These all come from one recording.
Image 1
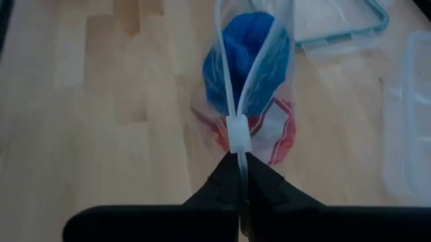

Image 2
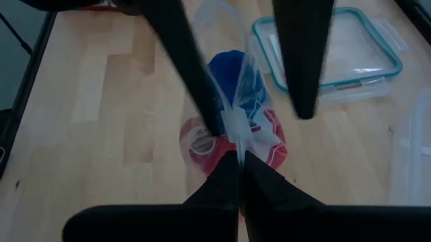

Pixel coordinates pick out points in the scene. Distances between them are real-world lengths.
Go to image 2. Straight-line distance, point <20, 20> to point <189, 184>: 48.4 cm.
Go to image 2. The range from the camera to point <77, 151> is 30.9 cm.
